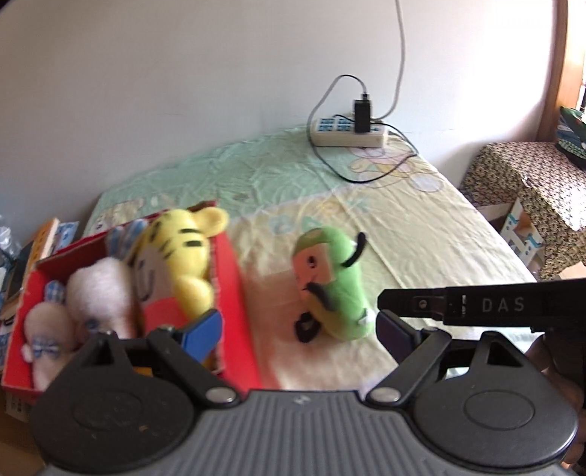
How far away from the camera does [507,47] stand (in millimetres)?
584

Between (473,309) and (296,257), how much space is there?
0.723 ft

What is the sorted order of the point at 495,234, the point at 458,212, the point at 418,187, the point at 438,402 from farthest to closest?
1. the point at 418,187
2. the point at 458,212
3. the point at 495,234
4. the point at 438,402

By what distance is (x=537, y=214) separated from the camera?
624mm

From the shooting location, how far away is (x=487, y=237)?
36.4 cm

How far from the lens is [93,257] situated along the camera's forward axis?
0.29 metres

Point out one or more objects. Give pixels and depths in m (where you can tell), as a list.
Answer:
- yellow tiger plush [183, 255]: 0.217 m
- patterned covered stand [533, 187]: 0.619 m
- white power strip [348, 133]: 0.570 m
- green plush toy [333, 281]: 0.276 m
- red box [232, 296]

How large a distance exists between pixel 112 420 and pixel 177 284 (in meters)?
0.16

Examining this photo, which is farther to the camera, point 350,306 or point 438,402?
point 350,306

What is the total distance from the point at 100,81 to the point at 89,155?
20.0 cm

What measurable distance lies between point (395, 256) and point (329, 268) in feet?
0.44

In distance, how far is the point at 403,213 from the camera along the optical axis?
16.71 inches

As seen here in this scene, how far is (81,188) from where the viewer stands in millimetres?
619

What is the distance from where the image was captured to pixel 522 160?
722 millimetres

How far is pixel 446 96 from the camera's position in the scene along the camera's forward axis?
0.71 metres

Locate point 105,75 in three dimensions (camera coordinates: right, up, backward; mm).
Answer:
(-435, 375, -459)

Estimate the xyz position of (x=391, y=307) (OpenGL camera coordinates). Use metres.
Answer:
(0.064, -0.045, -0.170)

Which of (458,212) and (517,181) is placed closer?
(458,212)
